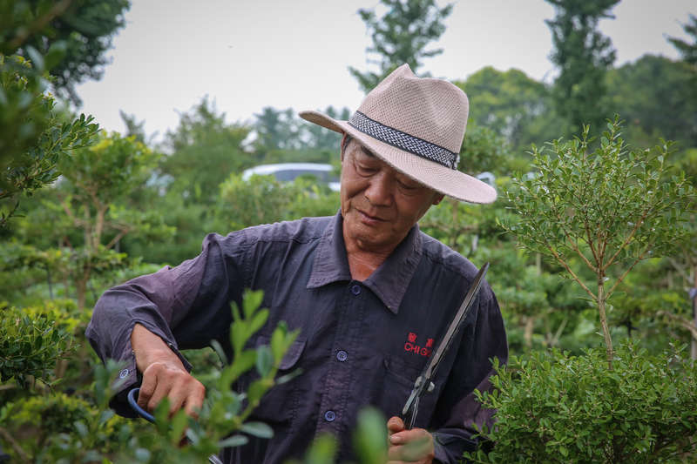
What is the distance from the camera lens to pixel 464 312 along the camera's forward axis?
201cm

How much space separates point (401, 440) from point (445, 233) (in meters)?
4.14

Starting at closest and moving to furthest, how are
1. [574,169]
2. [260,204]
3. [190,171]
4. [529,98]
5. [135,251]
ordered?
[574,169], [260,204], [135,251], [190,171], [529,98]

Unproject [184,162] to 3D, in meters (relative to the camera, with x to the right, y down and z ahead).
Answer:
(-5.79, -2.46, 19.27)

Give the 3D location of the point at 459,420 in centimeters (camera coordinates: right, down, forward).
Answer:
(44, 75, 219)

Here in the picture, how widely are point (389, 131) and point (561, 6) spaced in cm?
2396

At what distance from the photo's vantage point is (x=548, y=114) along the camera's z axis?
40844 mm

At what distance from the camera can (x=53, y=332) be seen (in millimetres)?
1813

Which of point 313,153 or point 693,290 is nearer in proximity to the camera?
point 693,290

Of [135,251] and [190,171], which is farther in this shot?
[190,171]

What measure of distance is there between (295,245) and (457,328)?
836 mm

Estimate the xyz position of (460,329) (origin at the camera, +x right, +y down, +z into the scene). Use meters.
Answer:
(0.43, 0.38, 2.12)

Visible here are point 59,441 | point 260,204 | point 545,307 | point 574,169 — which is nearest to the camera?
point 59,441

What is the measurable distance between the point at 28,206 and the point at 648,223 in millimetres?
10401

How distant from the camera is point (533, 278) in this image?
20.0ft

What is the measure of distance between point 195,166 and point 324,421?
18347 millimetres

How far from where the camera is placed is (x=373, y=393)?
2131 mm

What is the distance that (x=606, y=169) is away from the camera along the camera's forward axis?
2.02 m

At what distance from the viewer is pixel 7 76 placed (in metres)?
1.49

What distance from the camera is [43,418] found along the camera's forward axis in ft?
14.3

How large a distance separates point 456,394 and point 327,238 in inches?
34.1

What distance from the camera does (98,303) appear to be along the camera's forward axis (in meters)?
1.97

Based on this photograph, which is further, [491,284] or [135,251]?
[135,251]
